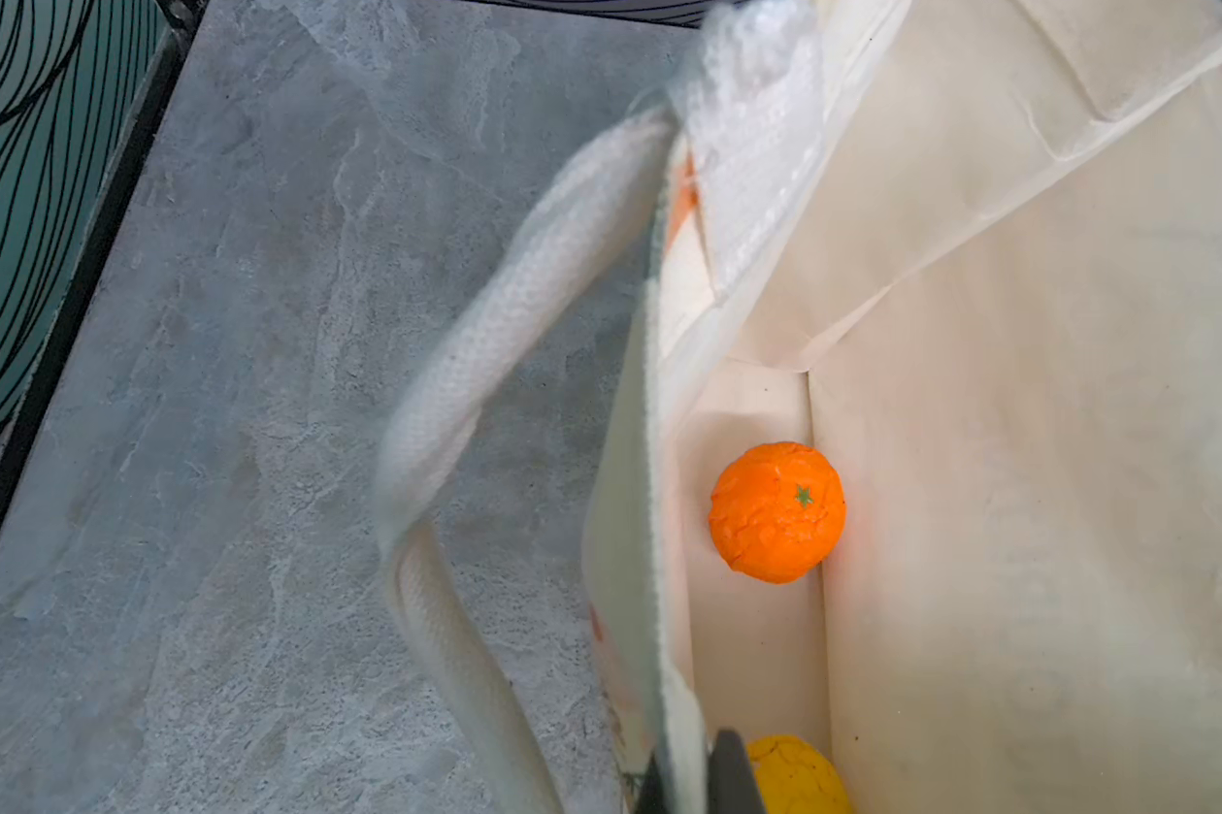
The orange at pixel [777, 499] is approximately 7.1 centimetres in width.
